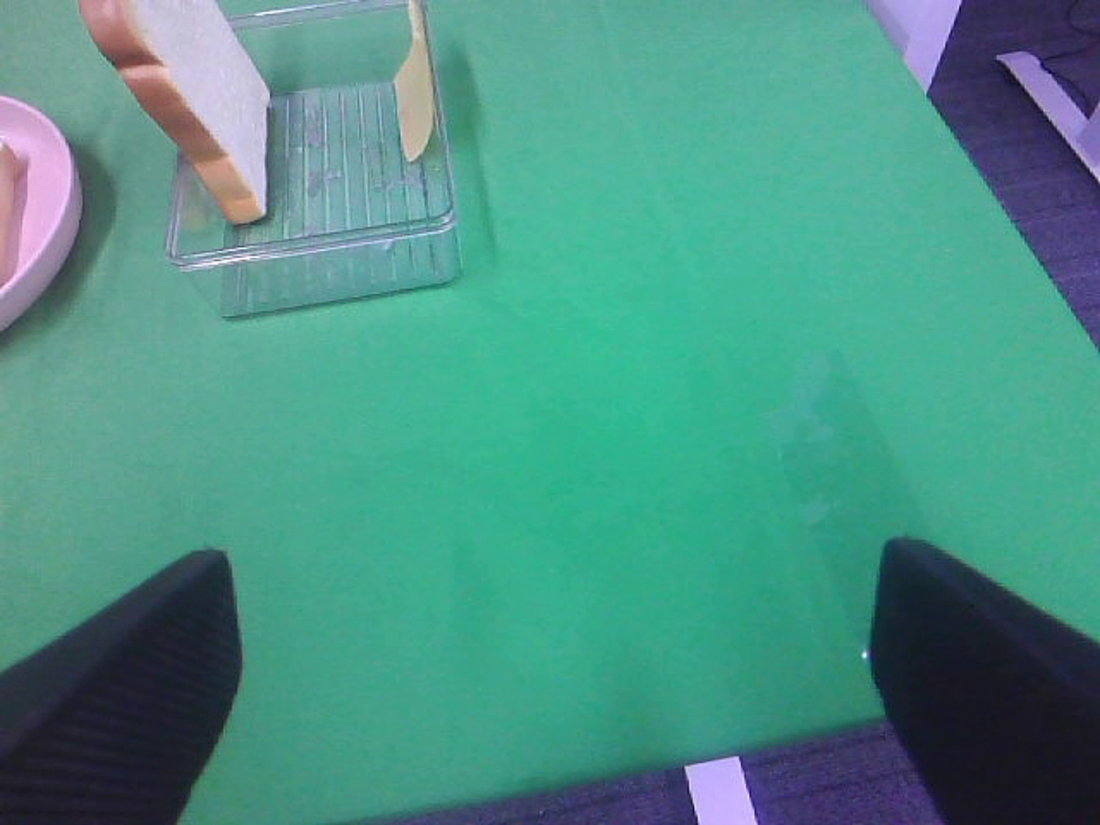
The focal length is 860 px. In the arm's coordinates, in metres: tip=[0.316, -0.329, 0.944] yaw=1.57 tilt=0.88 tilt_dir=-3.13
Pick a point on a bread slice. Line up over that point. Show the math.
Bread slice: at (177, 52)
Where the gripper would land: (546, 763)
Gap right in the image ≈ -0.167 m
Gap up in the image ≈ 0.294 m
Image right, in the arm's axes = (cos(yaw), sin(yaw)) = (cos(1.57), sin(1.57)) = (0.001, 1.000)
Image up, in the arm's axes = (-sin(yaw), cos(yaw)) = (-1.000, 0.001)
Move = gap right × image right + gap up × image up = -0.167 × (0.001, 1.000) + 0.294 × (-1.000, 0.001) = (-0.294, -0.167) m
Goal = tip + move = (0.316, -0.329) + (-0.294, -0.167) = (0.022, -0.496) m
Length of the move = √((-0.294)² + (-0.167)²) = 0.338 m
Already lined up (within 0.02 m)? 0.338 ≥ 0.02, so no
